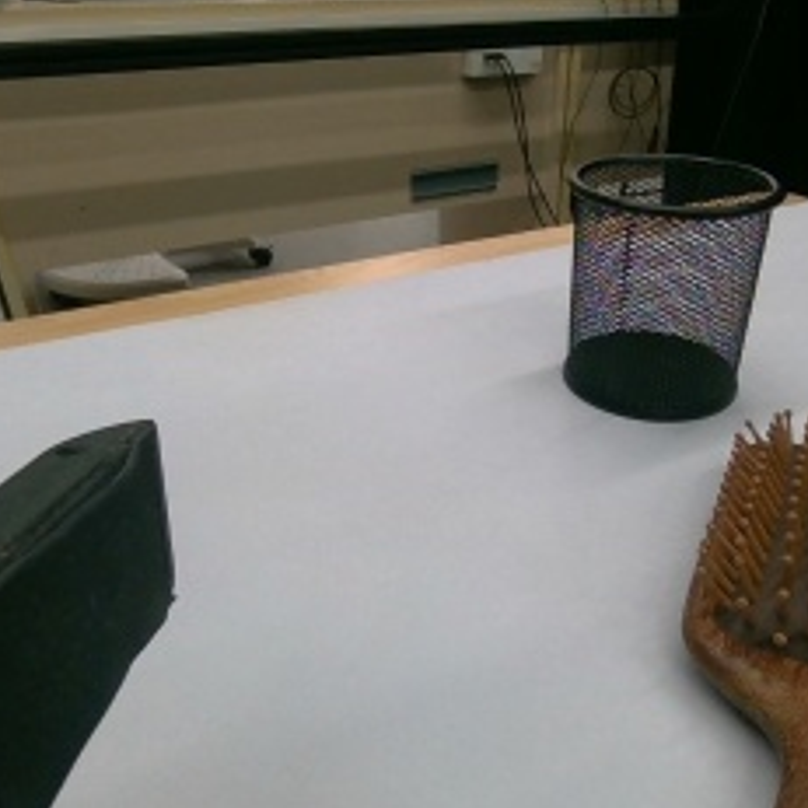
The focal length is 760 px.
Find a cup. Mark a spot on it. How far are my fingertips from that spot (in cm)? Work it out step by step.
Where the fingertips would meet: pixel (510, 445), depth ≈ 11.2 cm
Cup: pixel (669, 211), depth ≈ 29.1 cm
Forward = object depth − fingertip depth = 29.1 − 11.2 = 17.9 cm
Right of the fingertips ≈ 7.8 cm
Down from the fingertips ≈ -7.9 cm
Total distance = √(forward² + right² + down²) = √(17.9² + 7.8² + (-7.9)²) = 21.1 cm
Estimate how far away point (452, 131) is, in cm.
157.4
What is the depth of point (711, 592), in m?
0.214
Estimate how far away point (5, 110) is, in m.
1.196
